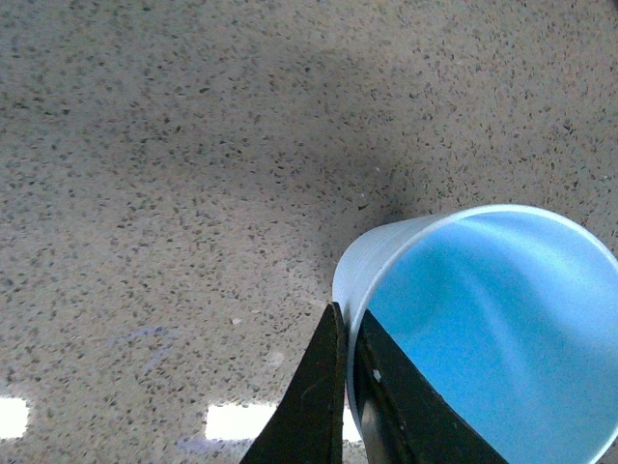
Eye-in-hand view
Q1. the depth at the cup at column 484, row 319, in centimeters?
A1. Somewhere near 14.8 cm.

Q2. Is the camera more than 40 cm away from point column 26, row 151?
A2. No.

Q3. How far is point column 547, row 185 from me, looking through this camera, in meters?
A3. 0.210 m.

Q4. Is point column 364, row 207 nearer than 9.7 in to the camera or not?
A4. Yes.

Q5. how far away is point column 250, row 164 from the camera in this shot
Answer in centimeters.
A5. Close to 18.0 cm.

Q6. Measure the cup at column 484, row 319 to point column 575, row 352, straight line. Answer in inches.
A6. Estimated: 1.5 in.

